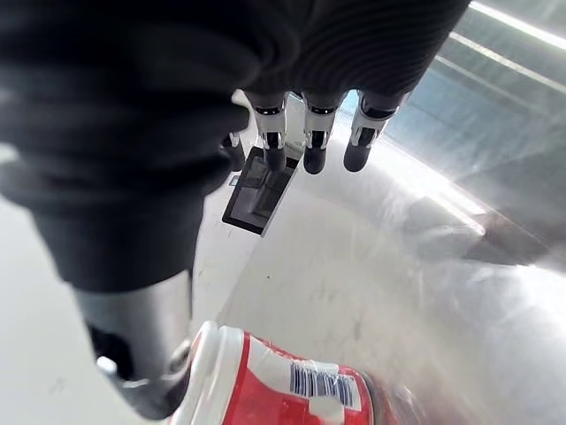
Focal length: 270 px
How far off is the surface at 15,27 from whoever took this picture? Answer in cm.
3.9 centimeters.
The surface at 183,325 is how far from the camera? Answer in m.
0.077 meters.
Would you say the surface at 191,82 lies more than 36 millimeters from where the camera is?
Yes.
